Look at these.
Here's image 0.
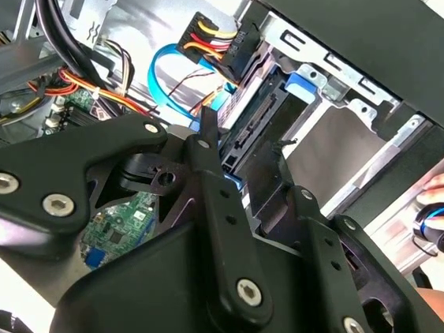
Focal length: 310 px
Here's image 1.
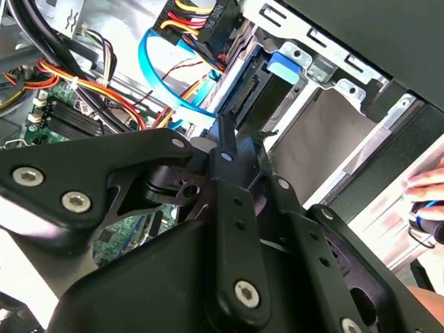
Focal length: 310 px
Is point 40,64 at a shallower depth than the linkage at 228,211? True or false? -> false
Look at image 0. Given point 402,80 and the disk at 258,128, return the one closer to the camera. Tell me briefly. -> Point 402,80, it seems.
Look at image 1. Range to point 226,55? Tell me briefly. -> Roughly 8.1 inches from the viewpoint.
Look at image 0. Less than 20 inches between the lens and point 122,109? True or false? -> true
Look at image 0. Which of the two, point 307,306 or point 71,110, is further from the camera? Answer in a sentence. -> Point 71,110 is more distant.
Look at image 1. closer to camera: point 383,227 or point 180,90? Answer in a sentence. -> Point 180,90 is closer to the camera.
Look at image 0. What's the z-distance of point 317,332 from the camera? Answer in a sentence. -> It's 2.8 inches away.
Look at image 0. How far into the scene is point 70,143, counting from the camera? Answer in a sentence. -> Its depth is about 3.2 inches.
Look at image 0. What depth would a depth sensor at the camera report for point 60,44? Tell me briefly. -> Roughly 8.0 inches.
